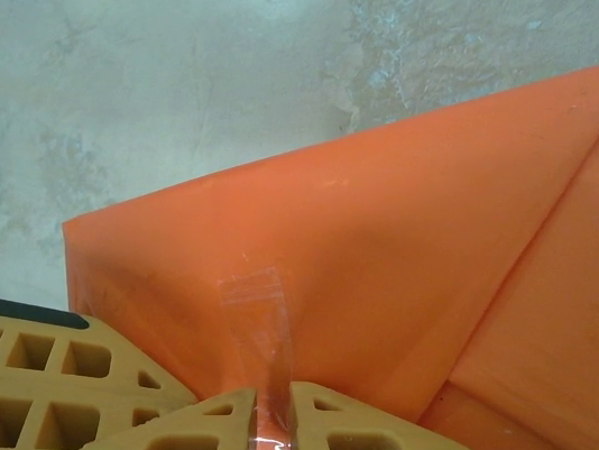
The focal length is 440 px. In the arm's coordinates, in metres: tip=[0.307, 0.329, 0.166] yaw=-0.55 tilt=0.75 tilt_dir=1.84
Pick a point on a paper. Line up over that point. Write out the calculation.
Paper: at (366, 238)
Where the gripper would land: (281, 403)
Offset right in the picture ≈ 0.023 m
Offset up in the picture ≈ 0.035 m
Picture right, in the arm's axes = (cos(yaw), sin(yaw)) = (cos(-0.55), sin(-0.55)) = (0.853, -0.523)
Picture up, in the arm's axes = (-sin(yaw), cos(yaw)) = (0.523, 0.853)
Move = offset right × picture right + offset up × picture up = 0.023 × (0.853, -0.523) + 0.035 × (0.523, 0.853) = (0.038, 0.018) m
Target = tip + move = (0.307, 0.329) + (0.038, 0.018) = (0.345, 0.347) m
Length of the move = √(0.038² + 0.018²) = 0.042 m
Lined up already (within 0.02 m)? 0.042 ≥ 0.02, so no
